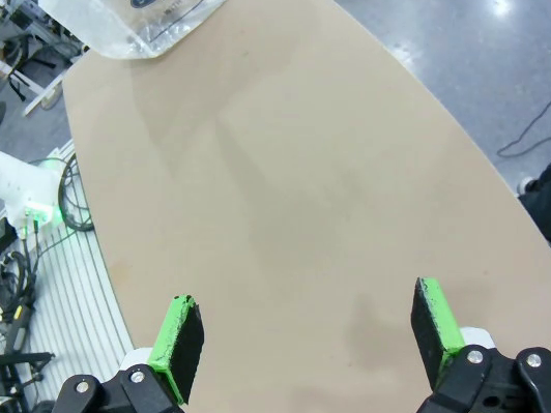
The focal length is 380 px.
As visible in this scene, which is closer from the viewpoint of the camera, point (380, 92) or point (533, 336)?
point (533, 336)

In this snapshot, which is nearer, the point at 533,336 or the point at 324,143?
the point at 533,336

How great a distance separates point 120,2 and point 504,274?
784mm

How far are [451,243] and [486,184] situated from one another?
103 millimetres

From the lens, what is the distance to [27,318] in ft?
2.511

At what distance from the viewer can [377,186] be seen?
20.17 inches

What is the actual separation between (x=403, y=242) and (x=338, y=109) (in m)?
0.230

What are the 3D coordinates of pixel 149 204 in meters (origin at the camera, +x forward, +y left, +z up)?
(0.610, 0.213, 0.004)

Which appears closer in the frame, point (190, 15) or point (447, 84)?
point (190, 15)

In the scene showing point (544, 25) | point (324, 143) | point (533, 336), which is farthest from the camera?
point (544, 25)

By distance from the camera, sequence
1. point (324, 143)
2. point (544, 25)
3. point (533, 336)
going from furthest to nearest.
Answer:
point (544, 25)
point (324, 143)
point (533, 336)

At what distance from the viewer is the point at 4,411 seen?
64.0 cm

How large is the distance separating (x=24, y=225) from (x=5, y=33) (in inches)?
57.22

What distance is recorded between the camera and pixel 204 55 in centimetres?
67.6

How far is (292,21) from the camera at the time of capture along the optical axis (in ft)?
2.116

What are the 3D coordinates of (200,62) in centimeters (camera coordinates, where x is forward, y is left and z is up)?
(67.4, 14.3, 27.7)

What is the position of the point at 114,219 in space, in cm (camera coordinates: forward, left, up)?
(62.3, 28.6, -2.4)

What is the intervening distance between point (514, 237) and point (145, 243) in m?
0.561

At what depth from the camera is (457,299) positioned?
438 millimetres

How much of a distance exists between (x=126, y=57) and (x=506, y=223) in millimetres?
753

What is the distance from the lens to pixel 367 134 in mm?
540

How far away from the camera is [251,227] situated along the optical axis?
1.797ft

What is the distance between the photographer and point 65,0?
531 millimetres
